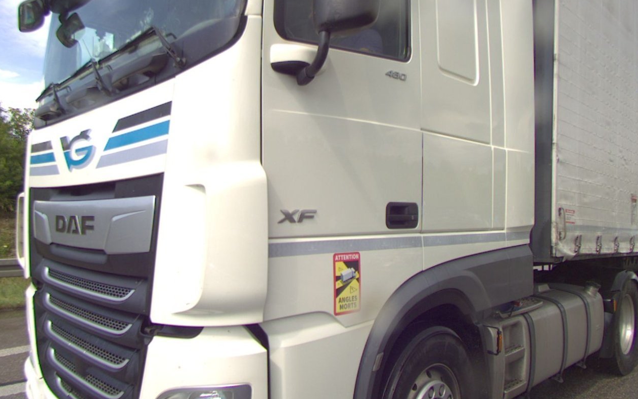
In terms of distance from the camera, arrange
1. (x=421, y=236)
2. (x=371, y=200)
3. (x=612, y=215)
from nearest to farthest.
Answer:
(x=371, y=200) < (x=421, y=236) < (x=612, y=215)

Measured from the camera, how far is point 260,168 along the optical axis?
1.90m

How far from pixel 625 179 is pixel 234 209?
4527mm

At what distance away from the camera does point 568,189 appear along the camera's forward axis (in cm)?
403

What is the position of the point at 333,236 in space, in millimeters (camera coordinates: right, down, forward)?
(59, 154, 2161)

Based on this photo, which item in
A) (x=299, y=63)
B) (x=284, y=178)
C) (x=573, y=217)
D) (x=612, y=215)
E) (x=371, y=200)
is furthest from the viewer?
(x=612, y=215)

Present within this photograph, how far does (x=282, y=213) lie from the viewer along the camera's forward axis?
64.3 inches

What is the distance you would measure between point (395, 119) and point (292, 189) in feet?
2.79

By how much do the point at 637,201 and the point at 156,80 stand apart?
4.96m

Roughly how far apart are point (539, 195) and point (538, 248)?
36 cm

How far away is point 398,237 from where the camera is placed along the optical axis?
93.8 inches

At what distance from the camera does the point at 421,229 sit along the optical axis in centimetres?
250

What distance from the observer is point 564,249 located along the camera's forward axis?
12.8 feet

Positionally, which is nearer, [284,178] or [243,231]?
[284,178]

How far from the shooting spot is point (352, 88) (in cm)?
199

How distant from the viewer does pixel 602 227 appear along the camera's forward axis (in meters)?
4.66

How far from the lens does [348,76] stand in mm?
1936

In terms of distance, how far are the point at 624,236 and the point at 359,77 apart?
13.1ft

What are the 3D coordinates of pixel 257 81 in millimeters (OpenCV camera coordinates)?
(-237, -434, 1918)

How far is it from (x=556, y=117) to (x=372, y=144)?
2.37 meters

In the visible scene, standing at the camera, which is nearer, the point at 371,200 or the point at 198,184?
the point at 198,184

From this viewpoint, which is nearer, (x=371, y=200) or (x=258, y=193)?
(x=258, y=193)

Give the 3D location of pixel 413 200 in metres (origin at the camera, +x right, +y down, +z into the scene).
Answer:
(0.45, 0.01, 2.48)
